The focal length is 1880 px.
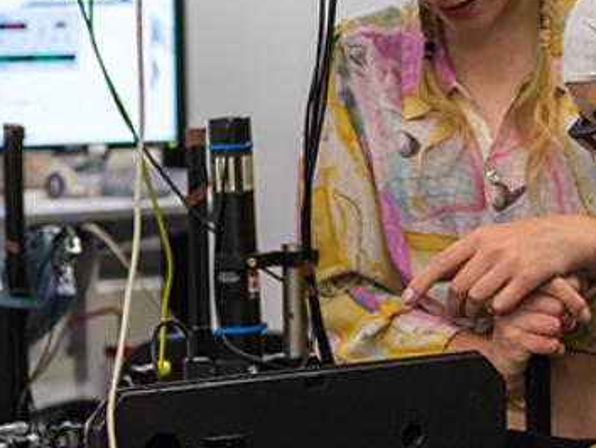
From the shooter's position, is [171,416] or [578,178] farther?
[578,178]

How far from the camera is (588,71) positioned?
1.47 meters

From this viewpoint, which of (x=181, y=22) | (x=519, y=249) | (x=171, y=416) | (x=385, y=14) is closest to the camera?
(x=171, y=416)

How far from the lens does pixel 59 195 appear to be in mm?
4374

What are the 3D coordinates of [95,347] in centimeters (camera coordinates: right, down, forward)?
(-45, 28, 428)

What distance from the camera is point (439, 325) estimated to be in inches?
70.2

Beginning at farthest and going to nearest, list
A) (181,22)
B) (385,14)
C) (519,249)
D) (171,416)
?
1. (181,22)
2. (385,14)
3. (519,249)
4. (171,416)

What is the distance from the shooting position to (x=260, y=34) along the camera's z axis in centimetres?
416

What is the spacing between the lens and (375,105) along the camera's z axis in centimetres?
191

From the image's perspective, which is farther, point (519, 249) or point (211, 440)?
point (519, 249)

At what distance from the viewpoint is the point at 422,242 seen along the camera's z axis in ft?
6.14

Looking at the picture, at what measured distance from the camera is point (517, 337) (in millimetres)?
1646

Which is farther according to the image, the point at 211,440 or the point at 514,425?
the point at 514,425

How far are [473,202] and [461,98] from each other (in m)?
0.11

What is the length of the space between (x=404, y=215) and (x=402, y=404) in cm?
58

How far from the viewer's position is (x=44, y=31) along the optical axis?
4.35 m

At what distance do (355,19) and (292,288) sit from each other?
416 mm

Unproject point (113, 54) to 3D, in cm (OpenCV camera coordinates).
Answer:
(-43, -39, 440)

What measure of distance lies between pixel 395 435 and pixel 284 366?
12.8 inches

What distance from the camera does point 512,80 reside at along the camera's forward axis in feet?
6.20

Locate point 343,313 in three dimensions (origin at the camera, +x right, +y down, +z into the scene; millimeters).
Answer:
(45, 88, 1854)

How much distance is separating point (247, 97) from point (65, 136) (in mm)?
475

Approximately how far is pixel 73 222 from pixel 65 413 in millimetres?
1898
